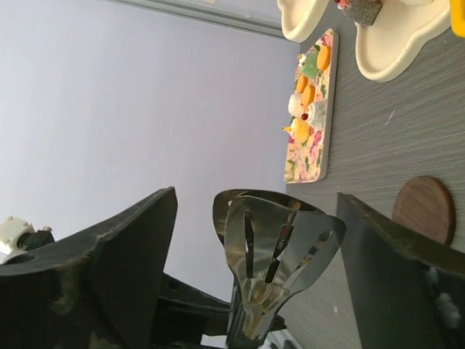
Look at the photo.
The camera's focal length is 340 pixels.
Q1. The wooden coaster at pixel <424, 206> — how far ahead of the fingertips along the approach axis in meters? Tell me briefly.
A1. The wooden coaster at pixel <424, 206>: 0.105 metres.

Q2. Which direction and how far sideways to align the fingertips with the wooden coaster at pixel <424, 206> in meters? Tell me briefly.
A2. 0.169 metres to the right, more or less.

